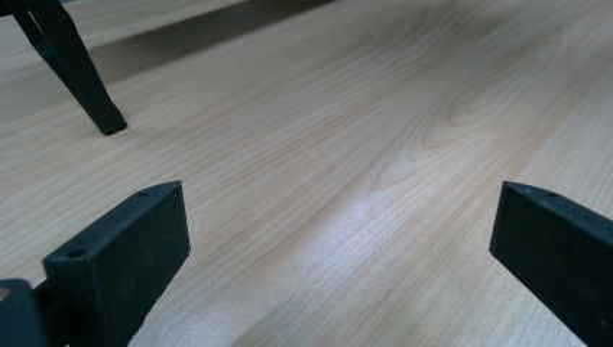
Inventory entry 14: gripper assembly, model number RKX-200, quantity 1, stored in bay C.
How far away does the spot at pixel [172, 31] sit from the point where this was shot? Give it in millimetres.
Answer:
215 millimetres.
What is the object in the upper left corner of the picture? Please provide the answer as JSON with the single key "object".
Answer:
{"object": "black leg"}
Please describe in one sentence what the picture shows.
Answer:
The picture shows a close view of a pale surface with a wood-grain pattern, with two dark gripper jaws at the lower left and right and a slim black leg standing at the upper left.
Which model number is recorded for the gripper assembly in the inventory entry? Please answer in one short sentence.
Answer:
The recorded model number is RKX-200.
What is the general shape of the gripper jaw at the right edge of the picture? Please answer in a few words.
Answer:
Blocky and angular.
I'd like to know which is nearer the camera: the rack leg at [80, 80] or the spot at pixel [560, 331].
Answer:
The spot at pixel [560, 331].
